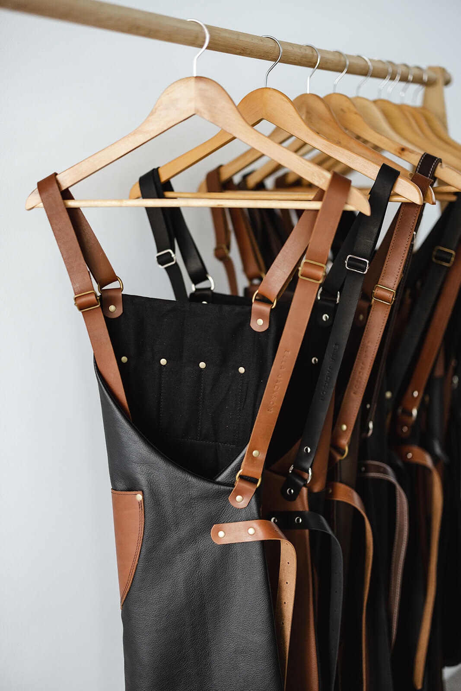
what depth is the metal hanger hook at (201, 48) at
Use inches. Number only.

36.6

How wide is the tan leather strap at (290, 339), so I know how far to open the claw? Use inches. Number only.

1.0

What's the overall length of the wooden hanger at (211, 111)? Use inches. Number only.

16.7

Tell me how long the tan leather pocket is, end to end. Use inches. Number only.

5.9

